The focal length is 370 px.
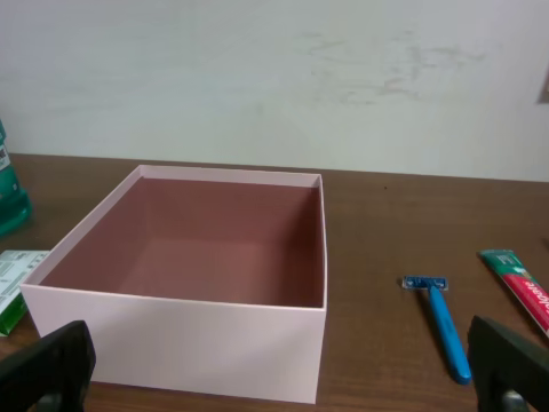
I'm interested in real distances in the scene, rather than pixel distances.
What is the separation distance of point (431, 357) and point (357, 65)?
412 mm

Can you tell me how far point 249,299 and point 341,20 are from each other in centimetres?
40.4

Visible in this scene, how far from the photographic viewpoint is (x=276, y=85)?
22.51 inches

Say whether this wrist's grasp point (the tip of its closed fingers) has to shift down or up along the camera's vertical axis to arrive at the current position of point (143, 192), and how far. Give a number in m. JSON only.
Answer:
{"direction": "up", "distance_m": 0.048}

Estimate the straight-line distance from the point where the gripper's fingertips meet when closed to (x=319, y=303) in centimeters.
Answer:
15.5

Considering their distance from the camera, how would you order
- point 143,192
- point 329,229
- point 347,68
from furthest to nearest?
1. point 347,68
2. point 329,229
3. point 143,192

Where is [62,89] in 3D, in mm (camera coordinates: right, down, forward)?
(-351, -192, 606)

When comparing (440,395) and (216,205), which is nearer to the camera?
(440,395)

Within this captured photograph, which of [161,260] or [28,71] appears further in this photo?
[28,71]

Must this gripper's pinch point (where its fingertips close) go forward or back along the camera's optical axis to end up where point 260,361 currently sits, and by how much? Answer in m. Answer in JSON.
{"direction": "forward", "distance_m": 0.143}

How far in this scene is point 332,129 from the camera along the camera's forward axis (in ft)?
1.960

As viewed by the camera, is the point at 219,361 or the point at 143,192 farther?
the point at 143,192

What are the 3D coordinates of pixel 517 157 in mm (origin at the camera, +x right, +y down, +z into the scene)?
(388, -77, 590)

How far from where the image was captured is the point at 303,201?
0.392 metres

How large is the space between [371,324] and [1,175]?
0.440 m

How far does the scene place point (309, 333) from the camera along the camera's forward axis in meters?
0.222

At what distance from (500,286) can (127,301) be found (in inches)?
13.88

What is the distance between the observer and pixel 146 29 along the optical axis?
549 mm

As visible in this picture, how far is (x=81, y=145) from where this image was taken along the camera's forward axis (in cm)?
65.4

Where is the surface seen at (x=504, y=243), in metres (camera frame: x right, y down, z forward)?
(0.276, 0.045, 0.444)

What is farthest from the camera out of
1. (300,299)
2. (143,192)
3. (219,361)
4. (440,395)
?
(143,192)

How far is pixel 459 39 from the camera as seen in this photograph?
1.694 feet

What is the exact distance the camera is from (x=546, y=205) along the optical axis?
53.3cm

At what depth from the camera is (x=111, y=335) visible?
240 mm

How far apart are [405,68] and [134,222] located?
1.417 feet

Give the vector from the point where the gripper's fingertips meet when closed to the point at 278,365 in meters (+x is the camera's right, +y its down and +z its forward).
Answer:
(0.004, 0.068, 0.144)

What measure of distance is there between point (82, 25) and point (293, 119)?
1.148ft
